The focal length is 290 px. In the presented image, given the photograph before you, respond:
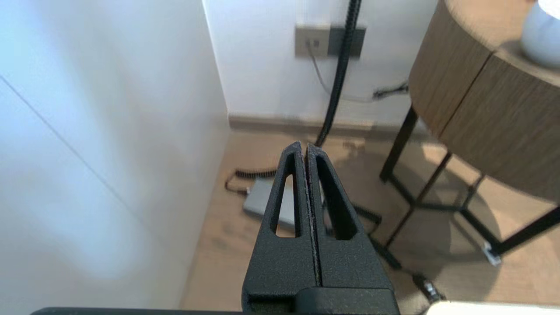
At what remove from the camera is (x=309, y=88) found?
0.95 m

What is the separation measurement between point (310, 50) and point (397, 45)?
0.24 metres

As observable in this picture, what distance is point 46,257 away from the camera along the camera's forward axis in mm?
326

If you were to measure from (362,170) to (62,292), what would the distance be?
88.5 cm

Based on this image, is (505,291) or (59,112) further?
(505,291)

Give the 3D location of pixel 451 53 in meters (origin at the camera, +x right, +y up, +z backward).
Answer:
(0.238, 0.151, -0.392)

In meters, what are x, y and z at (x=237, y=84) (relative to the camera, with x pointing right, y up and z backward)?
(-0.149, 0.268, -0.983)

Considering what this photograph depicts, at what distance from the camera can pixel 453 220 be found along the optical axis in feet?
2.90

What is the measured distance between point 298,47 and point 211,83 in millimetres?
288

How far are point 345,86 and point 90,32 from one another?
2.371 feet

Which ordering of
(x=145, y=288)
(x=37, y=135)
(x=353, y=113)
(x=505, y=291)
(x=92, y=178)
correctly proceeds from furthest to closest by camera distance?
(x=353, y=113) > (x=505, y=291) > (x=145, y=288) > (x=92, y=178) > (x=37, y=135)

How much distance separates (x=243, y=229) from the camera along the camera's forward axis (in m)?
0.92

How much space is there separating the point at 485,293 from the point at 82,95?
98.7cm

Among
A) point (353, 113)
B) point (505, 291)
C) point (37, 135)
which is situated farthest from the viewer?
point (353, 113)

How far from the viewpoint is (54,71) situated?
1.025ft

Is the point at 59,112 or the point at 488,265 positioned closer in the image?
the point at 59,112

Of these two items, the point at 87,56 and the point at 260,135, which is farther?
the point at 260,135

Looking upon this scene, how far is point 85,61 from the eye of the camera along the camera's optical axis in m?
0.36

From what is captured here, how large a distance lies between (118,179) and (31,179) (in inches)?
6.07

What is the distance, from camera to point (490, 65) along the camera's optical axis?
33.8cm

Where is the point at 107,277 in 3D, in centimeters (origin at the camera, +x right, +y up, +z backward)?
(-27.5, -18.3, -44.6)

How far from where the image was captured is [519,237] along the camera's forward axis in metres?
0.67

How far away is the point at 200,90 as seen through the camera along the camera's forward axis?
789 millimetres
